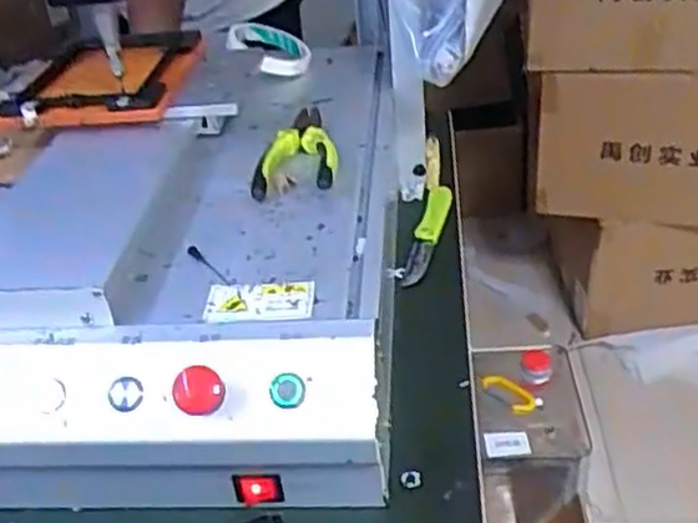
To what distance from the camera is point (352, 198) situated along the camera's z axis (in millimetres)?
631

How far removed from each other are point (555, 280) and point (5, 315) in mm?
1686

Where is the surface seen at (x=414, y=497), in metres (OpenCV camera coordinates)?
(0.043, 0.156, 0.541)

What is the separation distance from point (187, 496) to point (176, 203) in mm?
237

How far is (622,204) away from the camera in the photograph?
166.8cm

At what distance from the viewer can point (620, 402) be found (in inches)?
67.06

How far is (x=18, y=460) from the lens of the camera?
513mm

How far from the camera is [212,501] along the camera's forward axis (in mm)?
538

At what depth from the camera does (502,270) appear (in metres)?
2.206

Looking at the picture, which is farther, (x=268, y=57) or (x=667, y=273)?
(x=667, y=273)

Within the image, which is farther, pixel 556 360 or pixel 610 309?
pixel 610 309

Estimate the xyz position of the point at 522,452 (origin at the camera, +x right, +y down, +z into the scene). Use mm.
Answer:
(245, 270, 1153)

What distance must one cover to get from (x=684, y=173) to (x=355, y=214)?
3.851 ft

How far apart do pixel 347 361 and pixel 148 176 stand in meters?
0.303

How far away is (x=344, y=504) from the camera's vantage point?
20.98 inches

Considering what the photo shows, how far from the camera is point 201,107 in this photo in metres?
0.726

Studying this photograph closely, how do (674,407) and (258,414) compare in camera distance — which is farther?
(674,407)

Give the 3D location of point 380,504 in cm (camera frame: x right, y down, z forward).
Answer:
(2.1, 15.8, 53.0)

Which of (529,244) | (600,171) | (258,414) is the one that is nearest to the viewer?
(258,414)

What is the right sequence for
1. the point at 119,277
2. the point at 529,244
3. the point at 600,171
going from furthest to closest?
the point at 529,244 > the point at 600,171 > the point at 119,277

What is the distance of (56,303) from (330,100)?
0.408m

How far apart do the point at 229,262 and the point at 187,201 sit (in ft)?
0.388

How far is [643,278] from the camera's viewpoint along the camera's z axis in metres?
1.763
